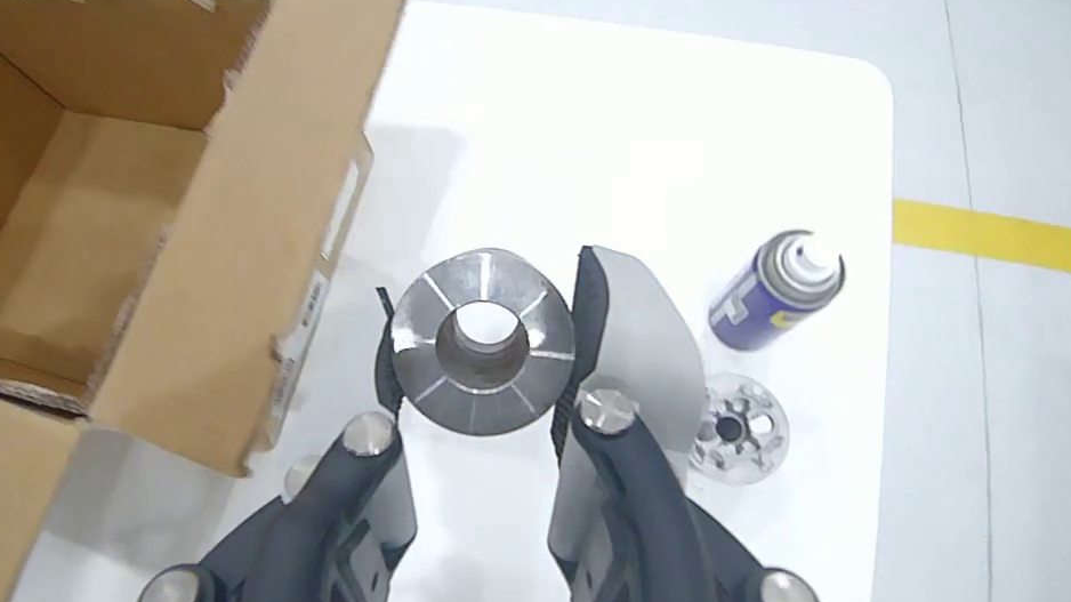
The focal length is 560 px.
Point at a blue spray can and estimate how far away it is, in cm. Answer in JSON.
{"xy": [775, 293], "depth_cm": 27.9}
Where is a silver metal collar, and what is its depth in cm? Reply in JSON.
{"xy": [483, 306], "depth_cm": 11.1}
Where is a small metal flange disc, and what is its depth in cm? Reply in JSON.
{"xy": [738, 430], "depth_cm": 29.9}
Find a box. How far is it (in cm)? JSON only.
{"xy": [19, 181], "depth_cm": 45.5}
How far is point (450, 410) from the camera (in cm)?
10.9
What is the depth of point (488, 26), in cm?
47.0
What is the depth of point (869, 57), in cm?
117.9
